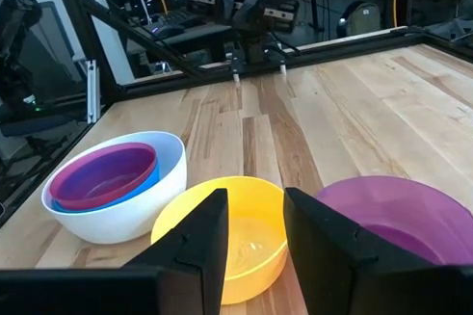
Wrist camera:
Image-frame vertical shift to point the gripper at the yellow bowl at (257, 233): down
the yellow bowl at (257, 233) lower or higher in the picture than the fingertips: lower
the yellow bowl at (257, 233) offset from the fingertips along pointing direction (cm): 14.6
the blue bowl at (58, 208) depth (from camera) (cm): 30.2
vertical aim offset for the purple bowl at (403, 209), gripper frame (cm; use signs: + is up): -8.6
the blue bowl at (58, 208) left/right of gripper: left
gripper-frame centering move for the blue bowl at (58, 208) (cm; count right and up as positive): (-17.7, -10.7)
